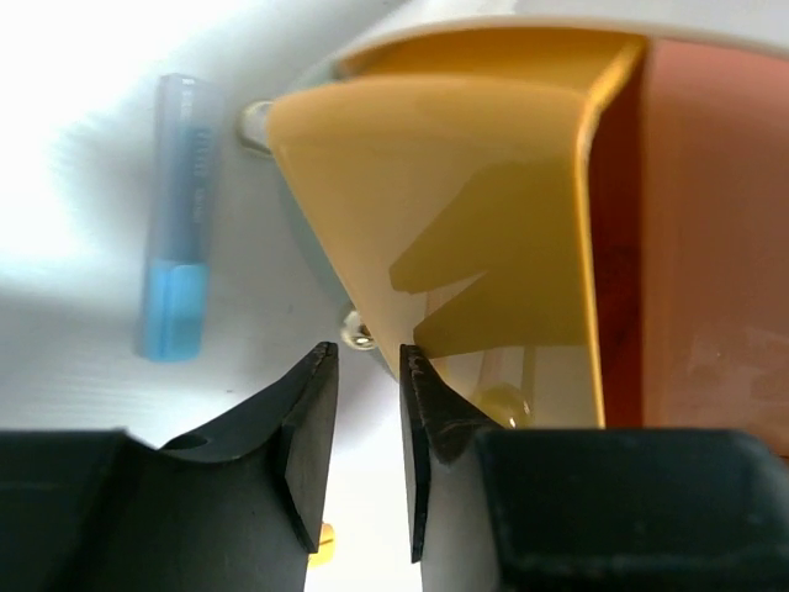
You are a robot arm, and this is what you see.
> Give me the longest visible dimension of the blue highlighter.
At its longest, the blue highlighter measures roughly 4.5 in.
